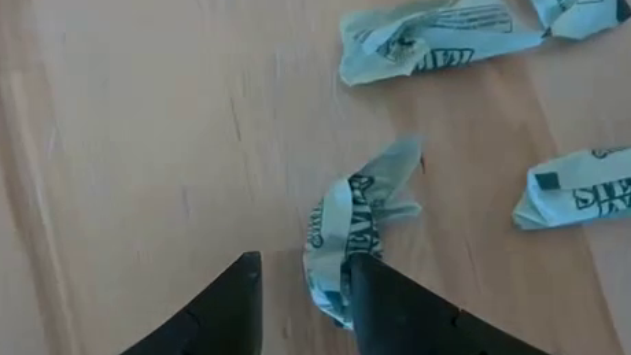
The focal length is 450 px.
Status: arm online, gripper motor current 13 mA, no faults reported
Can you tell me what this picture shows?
Two dark gripper fingers are positioned by a crumpled pale green paper wrapper with dark printing, with more like it lying nearby on a wooden surface.
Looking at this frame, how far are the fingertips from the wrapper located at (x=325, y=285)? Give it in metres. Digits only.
0.005
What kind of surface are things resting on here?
They are resting on a light brown wooden surface with visible grain.
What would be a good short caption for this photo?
Gripper reaching for crumpled wrappers
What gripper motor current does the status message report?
The gripper motor current is reported as 13 mA.
